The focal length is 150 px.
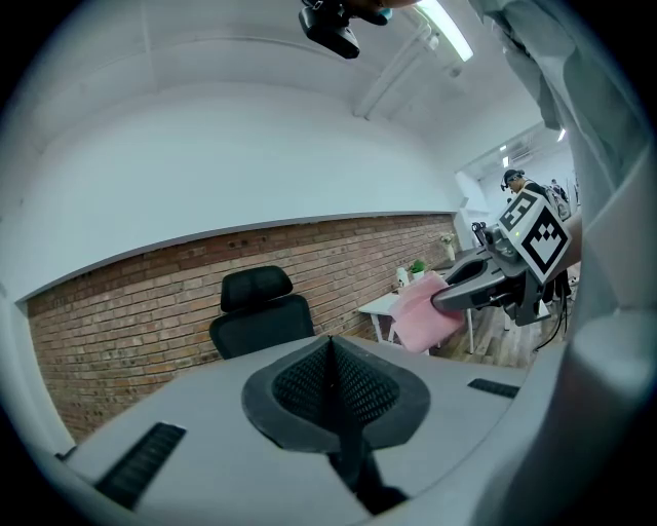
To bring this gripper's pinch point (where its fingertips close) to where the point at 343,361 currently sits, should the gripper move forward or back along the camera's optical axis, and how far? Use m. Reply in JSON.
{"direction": "back", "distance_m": 0.024}

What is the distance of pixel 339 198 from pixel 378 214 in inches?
17.26

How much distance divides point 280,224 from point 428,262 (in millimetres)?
1959

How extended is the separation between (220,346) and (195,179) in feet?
3.548

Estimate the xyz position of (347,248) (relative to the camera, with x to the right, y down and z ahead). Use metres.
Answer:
(0.169, -0.088, 1.373)

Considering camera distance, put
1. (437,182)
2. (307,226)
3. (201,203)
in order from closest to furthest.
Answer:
1. (201,203)
2. (307,226)
3. (437,182)

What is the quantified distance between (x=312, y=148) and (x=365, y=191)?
64.0 cm

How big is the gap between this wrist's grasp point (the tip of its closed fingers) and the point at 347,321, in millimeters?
1225

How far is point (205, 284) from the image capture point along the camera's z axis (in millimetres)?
838

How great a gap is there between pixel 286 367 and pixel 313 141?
5.476 feet

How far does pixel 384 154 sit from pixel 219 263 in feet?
6.752

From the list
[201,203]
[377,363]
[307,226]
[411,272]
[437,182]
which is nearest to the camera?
[377,363]

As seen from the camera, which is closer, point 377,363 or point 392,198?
point 377,363

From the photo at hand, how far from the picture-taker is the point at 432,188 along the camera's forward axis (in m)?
2.024

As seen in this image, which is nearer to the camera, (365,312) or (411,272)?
(365,312)

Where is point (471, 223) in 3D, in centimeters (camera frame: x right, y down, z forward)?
(267.7, -64.6, 226.0)

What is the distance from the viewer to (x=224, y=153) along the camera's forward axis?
91.7 centimetres

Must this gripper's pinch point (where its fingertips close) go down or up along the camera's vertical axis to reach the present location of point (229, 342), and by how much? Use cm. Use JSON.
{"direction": "down", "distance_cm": 40.7}

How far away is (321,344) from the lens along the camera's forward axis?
93 millimetres

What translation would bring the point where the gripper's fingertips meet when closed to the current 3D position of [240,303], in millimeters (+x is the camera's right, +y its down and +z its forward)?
(-474, 190, 634)

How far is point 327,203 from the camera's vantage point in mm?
1196

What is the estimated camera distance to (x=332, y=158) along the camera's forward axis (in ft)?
4.280

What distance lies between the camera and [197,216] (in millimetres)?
785

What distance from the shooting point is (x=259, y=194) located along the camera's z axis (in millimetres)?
981

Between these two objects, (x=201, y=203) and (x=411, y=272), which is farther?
(x=411, y=272)

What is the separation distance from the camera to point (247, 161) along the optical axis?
98.4 centimetres

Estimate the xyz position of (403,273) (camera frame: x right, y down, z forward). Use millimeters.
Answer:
(766, 161, 1480)
